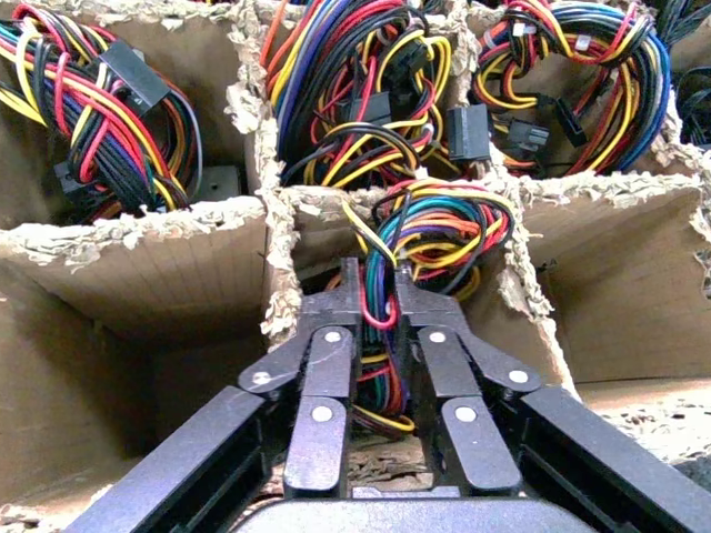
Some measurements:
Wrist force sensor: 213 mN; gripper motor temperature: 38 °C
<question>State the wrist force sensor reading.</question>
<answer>213 mN</answer>
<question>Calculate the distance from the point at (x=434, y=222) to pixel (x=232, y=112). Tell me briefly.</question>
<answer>~8.5 centimeters</answer>
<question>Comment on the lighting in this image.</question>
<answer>The scene is brightly lit, with the lower right edge looking washed out.</answer>
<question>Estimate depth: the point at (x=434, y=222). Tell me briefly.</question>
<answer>Roughly 16.6 centimeters from the viewpoint.</answer>
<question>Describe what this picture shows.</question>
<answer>A black robotic gripper is holding or reaching around a bundle of multicoloured wires in a worn cardboard box with compartments, some holding more wire bundles and others looking empty.</answer>
